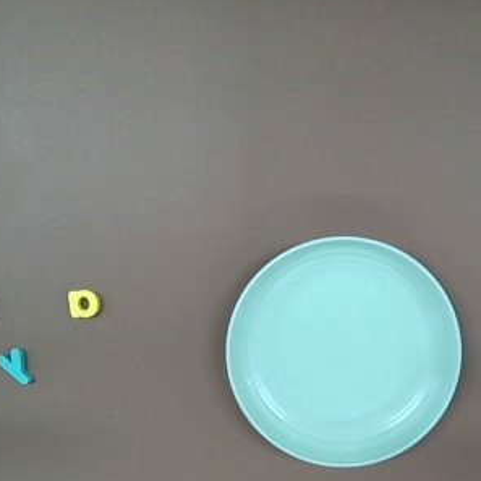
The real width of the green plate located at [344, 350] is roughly 20.0 centimeters.
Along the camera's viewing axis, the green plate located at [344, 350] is 54.8 centimeters out.
